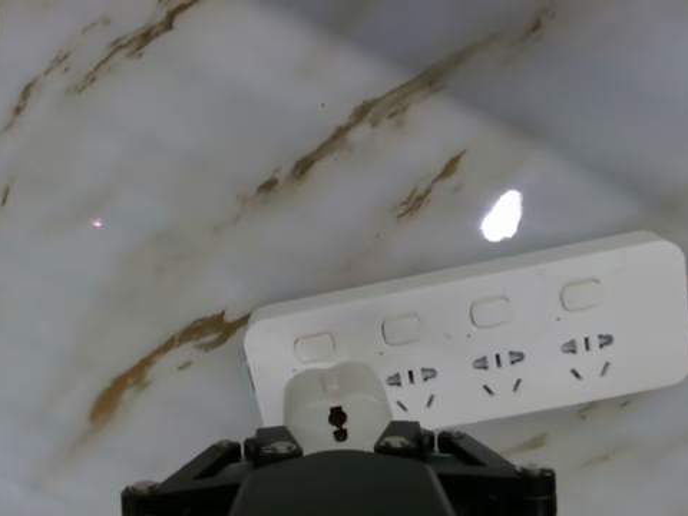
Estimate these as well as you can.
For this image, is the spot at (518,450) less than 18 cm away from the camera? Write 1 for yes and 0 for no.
0
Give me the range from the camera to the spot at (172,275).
32.6 cm
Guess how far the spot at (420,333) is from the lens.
30.6 cm
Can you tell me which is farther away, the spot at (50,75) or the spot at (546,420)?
the spot at (546,420)
